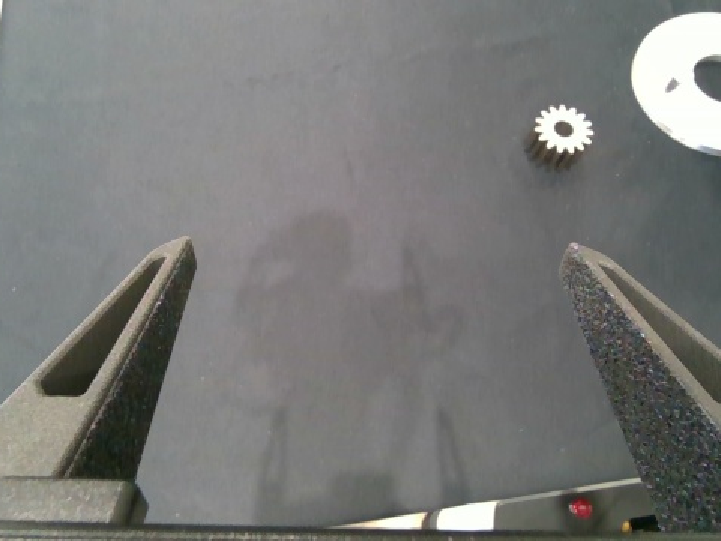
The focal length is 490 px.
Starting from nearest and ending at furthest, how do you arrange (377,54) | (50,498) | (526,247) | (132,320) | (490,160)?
(50,498) < (132,320) < (526,247) < (490,160) < (377,54)

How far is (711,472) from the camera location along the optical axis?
7.7 centimetres

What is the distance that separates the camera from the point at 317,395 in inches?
12.73

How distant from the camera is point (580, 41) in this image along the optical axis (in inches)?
16.91

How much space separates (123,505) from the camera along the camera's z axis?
6.0 cm

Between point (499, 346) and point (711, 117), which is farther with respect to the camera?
point (711, 117)

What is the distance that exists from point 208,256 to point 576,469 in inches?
11.27

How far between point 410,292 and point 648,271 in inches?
6.79

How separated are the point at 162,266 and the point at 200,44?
1.272 ft

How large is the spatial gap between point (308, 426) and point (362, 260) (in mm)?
121

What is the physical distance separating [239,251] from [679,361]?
30.8 cm

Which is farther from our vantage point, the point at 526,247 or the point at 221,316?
the point at 526,247

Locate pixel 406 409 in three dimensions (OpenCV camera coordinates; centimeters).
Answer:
(3.0, 9.1, 32.2)

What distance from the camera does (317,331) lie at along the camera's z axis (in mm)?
338

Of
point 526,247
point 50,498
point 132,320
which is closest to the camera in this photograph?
point 50,498

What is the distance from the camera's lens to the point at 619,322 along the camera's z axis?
10.1 centimetres

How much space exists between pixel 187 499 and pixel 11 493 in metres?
0.275

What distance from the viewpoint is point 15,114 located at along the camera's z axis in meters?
0.392

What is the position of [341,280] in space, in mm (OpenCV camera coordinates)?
(-14, 7, 351)

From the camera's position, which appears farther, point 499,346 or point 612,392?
point 499,346

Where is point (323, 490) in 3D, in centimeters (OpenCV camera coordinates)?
(-2.3, 13.8, 30.4)

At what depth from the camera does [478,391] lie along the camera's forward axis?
0.327 m

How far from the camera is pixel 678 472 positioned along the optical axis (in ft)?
0.276
